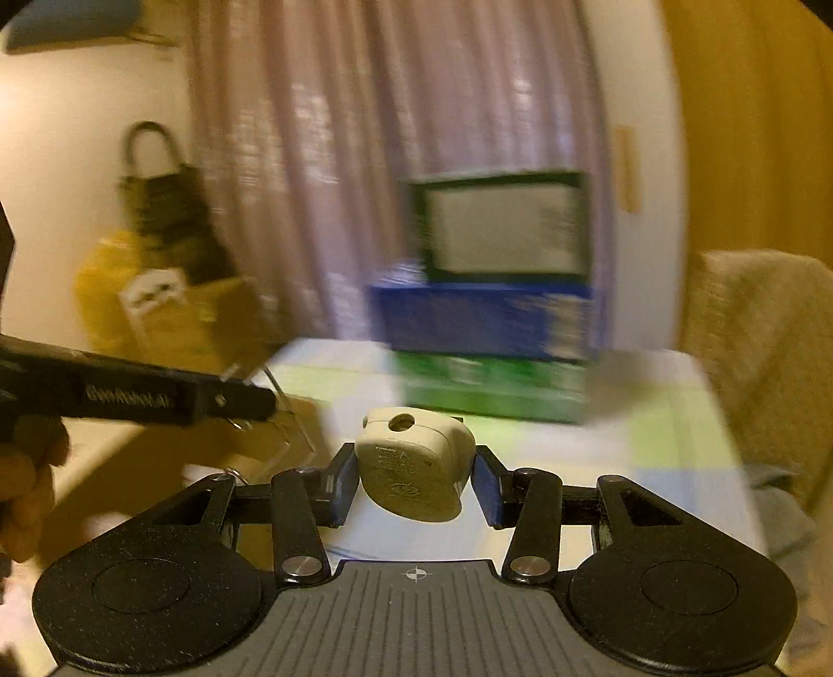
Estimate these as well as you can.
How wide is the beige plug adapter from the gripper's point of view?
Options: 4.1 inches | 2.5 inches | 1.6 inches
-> 1.6 inches
